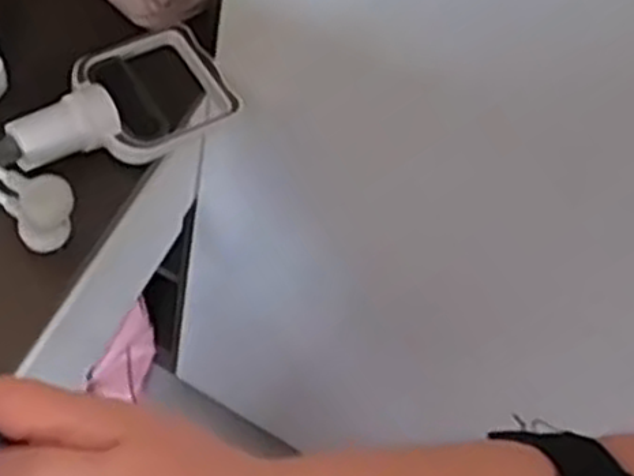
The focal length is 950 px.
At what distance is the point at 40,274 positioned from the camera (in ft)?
2.27

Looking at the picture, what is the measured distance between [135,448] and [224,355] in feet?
2.88

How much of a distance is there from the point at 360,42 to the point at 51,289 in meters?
0.31

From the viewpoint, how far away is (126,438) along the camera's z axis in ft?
1.02

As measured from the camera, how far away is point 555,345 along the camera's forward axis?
32.76 inches

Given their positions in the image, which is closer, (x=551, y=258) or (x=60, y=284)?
(x=60, y=284)

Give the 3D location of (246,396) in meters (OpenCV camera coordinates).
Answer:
(-0.093, 0.206, 1.230)

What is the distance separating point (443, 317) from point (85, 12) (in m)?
0.41

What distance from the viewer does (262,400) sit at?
1191mm

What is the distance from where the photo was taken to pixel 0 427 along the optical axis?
31.2cm

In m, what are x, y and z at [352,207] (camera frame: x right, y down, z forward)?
(0.031, -0.027, 0.861)

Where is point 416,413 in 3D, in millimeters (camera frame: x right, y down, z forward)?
(97, 175, 958)

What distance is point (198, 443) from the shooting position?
321 mm

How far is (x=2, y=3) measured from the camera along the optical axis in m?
0.74

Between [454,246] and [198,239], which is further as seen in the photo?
[198,239]

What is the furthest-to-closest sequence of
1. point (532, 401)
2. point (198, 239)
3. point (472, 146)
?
point (198, 239) → point (532, 401) → point (472, 146)

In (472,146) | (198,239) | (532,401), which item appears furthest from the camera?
(198,239)

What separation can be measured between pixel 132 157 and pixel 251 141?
0.581ft

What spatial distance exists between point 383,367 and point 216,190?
0.804 feet

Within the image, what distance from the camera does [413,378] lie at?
36.63 inches

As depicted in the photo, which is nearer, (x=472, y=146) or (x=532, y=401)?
(x=472, y=146)

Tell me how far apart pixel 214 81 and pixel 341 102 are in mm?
133

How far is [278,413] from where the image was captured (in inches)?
47.72
